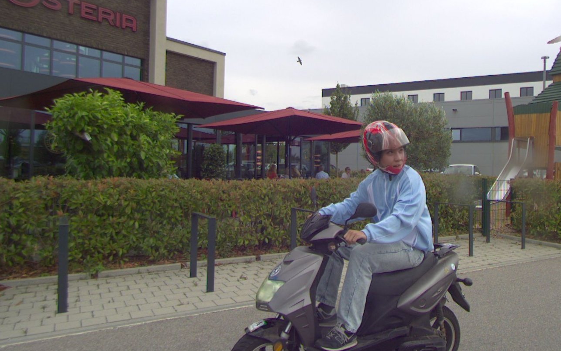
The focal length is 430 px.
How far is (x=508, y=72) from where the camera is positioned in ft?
193

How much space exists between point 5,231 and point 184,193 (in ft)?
6.75

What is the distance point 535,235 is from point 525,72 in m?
60.1

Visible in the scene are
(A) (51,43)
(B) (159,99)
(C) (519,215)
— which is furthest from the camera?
(A) (51,43)

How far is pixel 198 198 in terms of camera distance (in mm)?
6309

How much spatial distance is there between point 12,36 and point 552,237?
17920 mm

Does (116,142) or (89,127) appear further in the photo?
(116,142)

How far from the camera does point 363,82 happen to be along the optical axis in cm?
7119

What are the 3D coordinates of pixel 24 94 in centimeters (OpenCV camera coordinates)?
(-582, -180, 1030)

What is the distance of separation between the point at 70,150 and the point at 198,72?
15.9 meters

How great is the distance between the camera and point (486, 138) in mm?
33947

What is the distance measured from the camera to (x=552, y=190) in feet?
25.5

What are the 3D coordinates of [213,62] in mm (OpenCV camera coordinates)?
(-3411, -5568, 22144)

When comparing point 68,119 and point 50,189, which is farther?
point 68,119

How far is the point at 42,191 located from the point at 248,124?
34.0 feet

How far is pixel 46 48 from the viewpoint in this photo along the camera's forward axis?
16.8 meters

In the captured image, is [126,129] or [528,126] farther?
[528,126]

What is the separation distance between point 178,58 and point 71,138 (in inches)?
608

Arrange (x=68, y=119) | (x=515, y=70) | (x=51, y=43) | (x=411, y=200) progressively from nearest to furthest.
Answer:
1. (x=411, y=200)
2. (x=68, y=119)
3. (x=51, y=43)
4. (x=515, y=70)

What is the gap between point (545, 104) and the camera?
12048 millimetres

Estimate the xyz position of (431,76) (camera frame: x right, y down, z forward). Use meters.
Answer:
(23.56, -14.73, 64.61)

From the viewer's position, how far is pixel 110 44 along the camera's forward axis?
18539mm

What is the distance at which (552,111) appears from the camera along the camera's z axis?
12.0 metres
